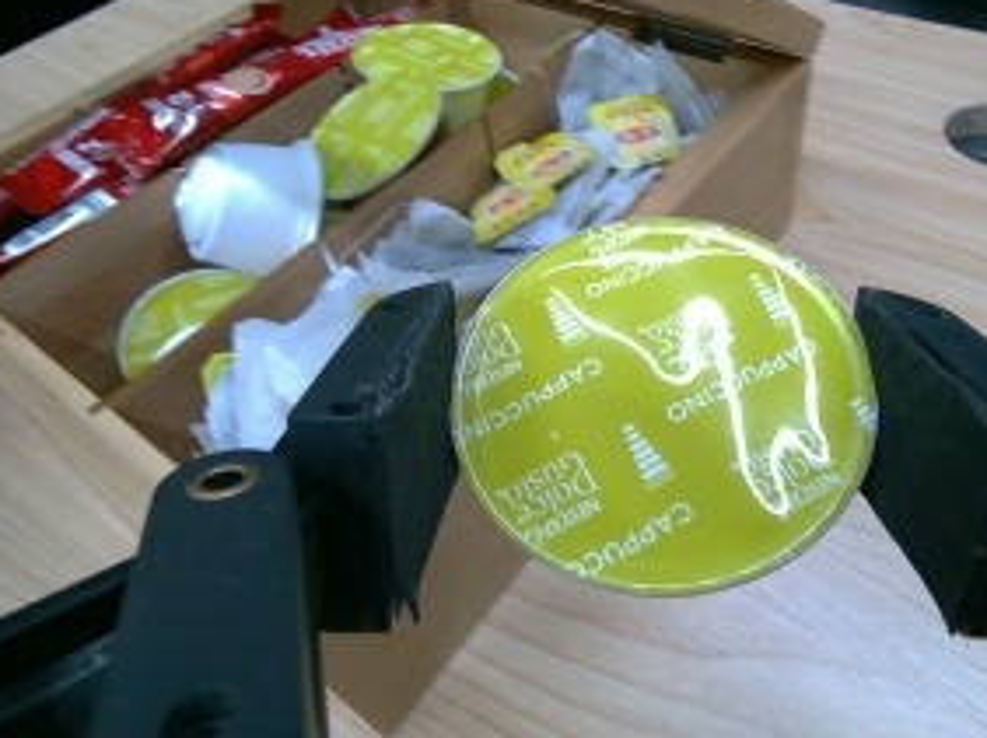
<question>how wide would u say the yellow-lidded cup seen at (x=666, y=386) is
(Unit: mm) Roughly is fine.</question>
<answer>Close to 46 mm.</answer>
